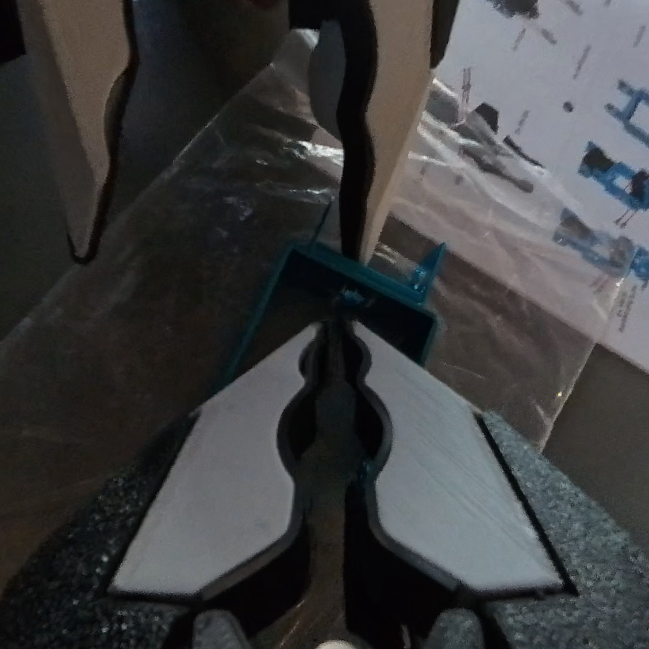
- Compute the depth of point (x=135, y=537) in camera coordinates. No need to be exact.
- approximately 7 cm
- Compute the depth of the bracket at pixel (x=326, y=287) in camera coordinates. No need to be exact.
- approximately 17 cm
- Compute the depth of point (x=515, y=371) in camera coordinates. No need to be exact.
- approximately 18 cm
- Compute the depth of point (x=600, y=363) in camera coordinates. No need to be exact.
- approximately 20 cm
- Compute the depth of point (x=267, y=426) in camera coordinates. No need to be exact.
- approximately 9 cm
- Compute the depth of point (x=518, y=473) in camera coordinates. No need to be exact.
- approximately 8 cm
